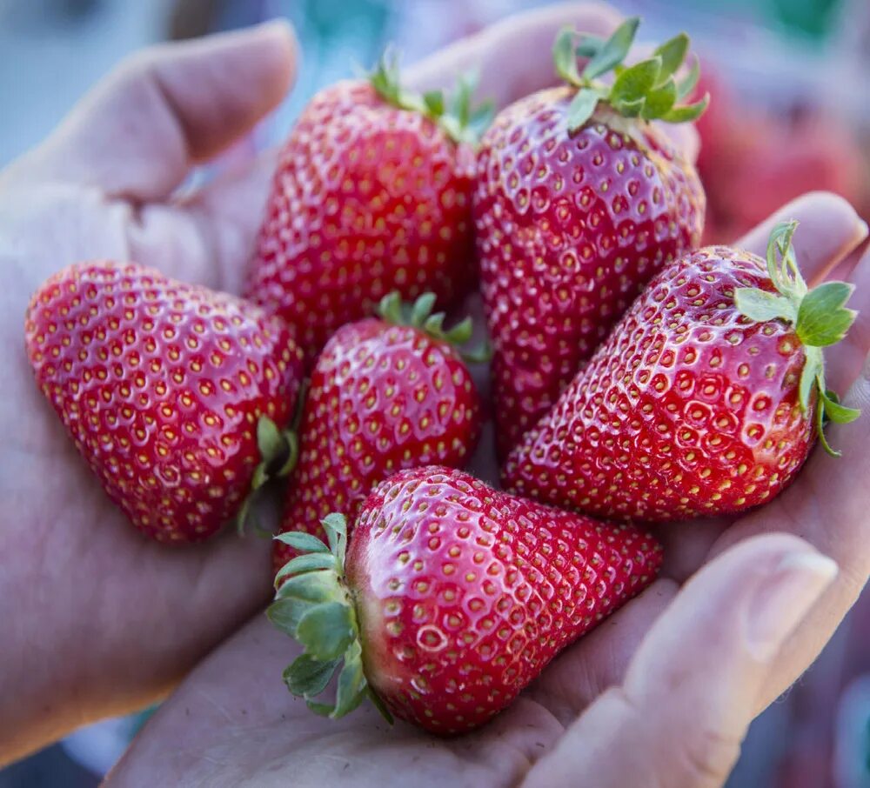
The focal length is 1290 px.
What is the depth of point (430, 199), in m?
0.23
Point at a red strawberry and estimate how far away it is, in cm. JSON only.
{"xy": [578, 214], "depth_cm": 20.6}
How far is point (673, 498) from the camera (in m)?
0.19
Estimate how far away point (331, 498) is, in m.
0.21
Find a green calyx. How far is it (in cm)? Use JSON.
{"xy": [806, 319], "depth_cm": 18.0}
